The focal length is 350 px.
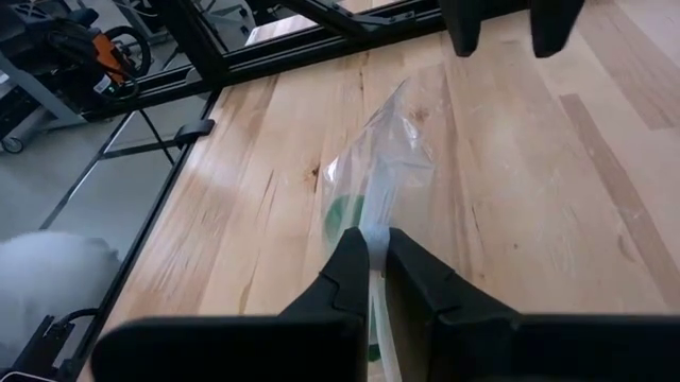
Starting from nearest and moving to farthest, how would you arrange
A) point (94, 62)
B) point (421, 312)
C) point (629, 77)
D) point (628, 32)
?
1. point (421, 312)
2. point (629, 77)
3. point (628, 32)
4. point (94, 62)

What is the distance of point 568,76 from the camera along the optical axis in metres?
0.309

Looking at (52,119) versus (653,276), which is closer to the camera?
(653,276)

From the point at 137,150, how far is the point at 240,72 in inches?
74.35

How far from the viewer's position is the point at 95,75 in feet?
1.843

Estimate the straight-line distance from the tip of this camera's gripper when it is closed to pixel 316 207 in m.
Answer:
0.201

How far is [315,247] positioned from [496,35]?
1.029ft

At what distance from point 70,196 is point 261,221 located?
221.5 centimetres

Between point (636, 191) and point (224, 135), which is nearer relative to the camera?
point (636, 191)

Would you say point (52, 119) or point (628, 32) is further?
point (52, 119)

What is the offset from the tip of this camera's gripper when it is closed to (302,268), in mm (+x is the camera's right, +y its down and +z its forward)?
(-39, 44, 162)

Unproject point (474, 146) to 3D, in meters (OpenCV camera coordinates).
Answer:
(0.116, -0.037, 0.294)

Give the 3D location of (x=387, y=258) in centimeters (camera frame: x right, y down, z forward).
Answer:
(1.3, 1.8, 9.2)

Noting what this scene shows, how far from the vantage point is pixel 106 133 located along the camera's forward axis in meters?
2.366

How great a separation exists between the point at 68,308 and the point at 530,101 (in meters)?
0.448

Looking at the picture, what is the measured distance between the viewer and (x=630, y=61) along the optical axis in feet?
0.978

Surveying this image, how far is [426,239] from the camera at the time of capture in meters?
0.253

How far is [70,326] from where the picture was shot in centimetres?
28.6

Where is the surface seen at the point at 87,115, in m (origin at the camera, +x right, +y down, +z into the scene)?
(-0.427, -0.127, 0.580)

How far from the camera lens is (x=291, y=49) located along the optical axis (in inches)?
19.90

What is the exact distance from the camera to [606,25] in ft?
1.104

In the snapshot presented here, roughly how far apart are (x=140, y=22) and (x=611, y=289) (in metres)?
3.738

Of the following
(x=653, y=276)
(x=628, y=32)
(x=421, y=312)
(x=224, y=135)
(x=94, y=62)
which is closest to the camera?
(x=421, y=312)

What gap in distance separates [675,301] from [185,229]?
0.371 m

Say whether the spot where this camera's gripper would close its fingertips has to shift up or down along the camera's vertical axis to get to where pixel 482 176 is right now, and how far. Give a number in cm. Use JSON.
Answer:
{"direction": "up", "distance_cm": 2.9}

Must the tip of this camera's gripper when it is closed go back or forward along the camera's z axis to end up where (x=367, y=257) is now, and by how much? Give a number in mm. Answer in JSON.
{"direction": "back", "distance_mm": 26}

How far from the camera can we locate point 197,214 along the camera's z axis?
1.156 ft
